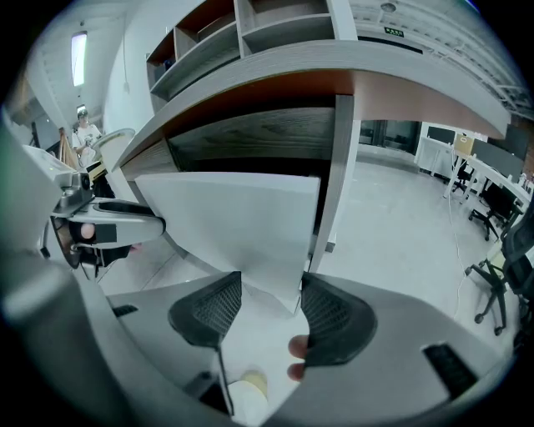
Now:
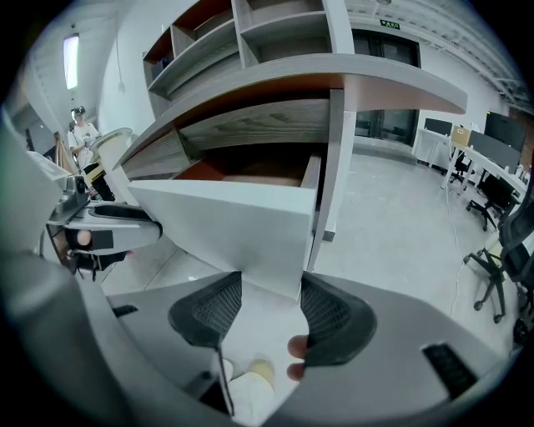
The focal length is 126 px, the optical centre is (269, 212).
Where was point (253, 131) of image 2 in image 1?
[245, 143]
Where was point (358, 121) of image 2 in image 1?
[361, 128]
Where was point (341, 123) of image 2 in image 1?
[349, 139]
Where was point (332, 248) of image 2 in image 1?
[333, 257]
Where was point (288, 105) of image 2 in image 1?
[284, 115]
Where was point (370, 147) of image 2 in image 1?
[372, 155]
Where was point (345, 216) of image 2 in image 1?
[347, 225]
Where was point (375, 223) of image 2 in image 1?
[377, 232]
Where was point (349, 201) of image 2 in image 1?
[350, 209]
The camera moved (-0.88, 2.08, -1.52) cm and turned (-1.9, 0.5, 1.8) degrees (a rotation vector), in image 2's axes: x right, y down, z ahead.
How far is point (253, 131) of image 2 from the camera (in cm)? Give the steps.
Match in image 1: (245, 143)
Lens distortion: too large to triangulate
Depth ≈ 12.8 cm
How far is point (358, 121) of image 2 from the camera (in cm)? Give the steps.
Match in image 1: (361, 128)
Lens distortion: too large to triangulate
Depth ≈ 198.8 cm
